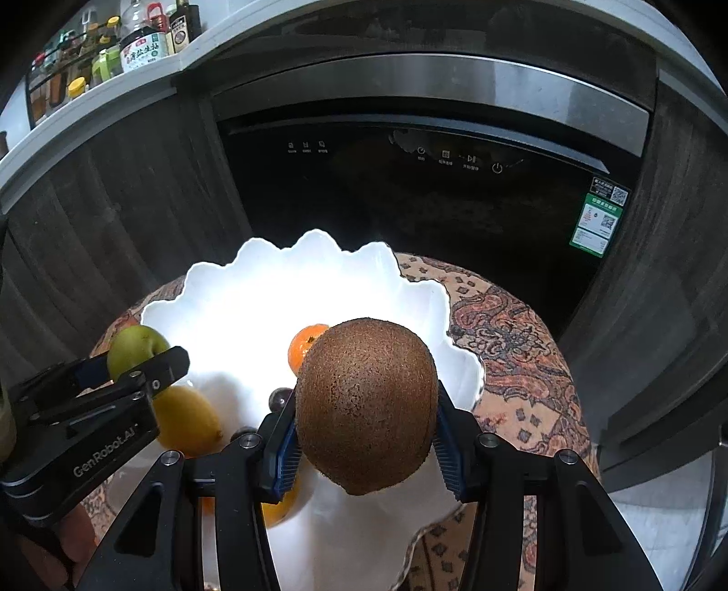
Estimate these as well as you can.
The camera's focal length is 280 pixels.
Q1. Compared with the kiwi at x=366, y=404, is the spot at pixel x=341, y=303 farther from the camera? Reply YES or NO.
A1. YES

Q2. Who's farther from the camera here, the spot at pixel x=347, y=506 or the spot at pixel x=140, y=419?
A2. spot at pixel x=347, y=506

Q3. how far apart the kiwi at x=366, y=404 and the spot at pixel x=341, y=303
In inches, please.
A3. 6.3

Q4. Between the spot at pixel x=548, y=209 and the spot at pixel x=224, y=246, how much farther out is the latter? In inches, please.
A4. 12.0

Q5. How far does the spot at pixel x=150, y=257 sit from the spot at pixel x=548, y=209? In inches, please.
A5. 23.6

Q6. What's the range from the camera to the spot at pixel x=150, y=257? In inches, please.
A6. 15.2

